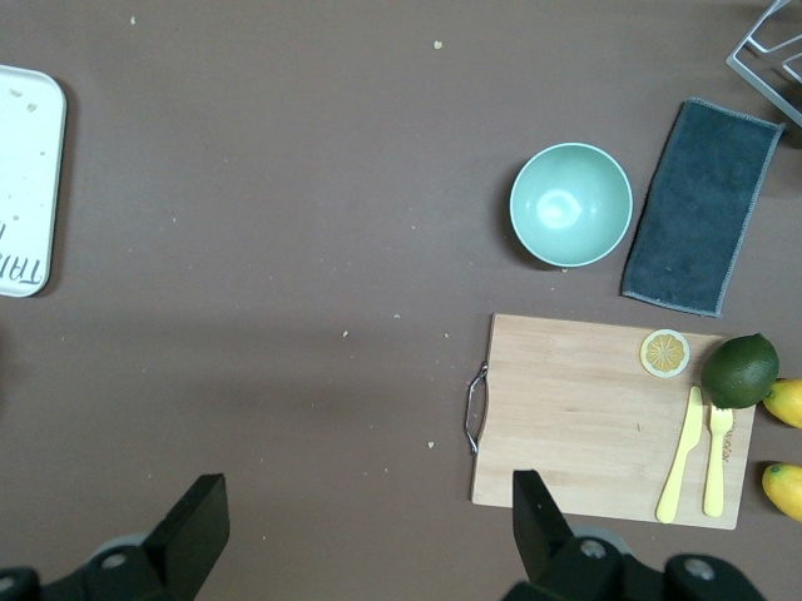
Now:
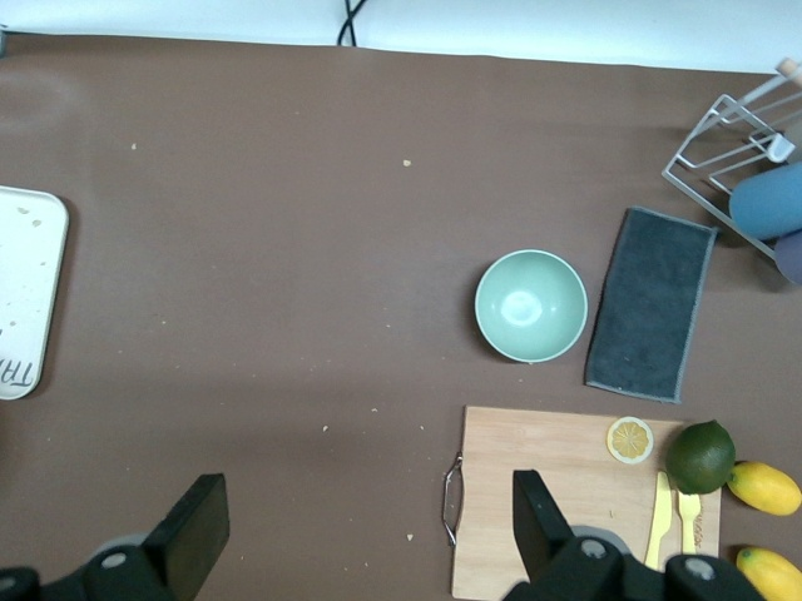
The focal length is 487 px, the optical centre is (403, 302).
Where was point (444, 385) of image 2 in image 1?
[471, 291]
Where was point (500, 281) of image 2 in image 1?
[538, 178]
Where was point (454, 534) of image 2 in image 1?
[476, 442]
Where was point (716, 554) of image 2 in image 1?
[742, 469]
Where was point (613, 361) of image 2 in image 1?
[653, 270]
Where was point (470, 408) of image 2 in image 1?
[498, 316]
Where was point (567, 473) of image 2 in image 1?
[596, 386]
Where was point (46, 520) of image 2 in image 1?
[67, 418]
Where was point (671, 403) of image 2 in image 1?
[711, 317]
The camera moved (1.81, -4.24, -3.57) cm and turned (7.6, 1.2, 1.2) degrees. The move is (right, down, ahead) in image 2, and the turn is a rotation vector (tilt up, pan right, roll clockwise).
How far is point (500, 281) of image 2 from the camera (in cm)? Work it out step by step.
Match in image 1: (538, 178)
Lens distortion: small
Without the rotation = (538, 178) rotated by (-7.6, -1.2, -1.2) degrees = (522, 243)
Disparity in y = 243 - 281 = -38 px
Pixels from centre = 243 - 302 = -59 px
Depth = (focal length · move down - pixels from centre · move ahead) / disparity = (487 · (-4.24) - (-59) · (-3.57)) / (-38) = (-2064.88 - 210.63) / (-38) = -2275.51 / (-38) = 59.9 cm
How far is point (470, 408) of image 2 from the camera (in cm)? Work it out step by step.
Match in image 1: (498, 316)
Lens distortion: small
Without the rotation = (498, 316) rotated by (-7.6, -1.2, -1.2) degrees = (490, 379)
Disparity in y = 379 - 408 = -29 px
Pixels from centre = 379 - 302 = 77 px
Depth = (focal length · move down - pixels from centre · move ahead) / disparity = (487 · (-4.24) - 77 · (-3.57)) / (-29) = (-2064.88 - (-274.89)) / (-29) = -1789.99 / (-29) = 61.7 cm
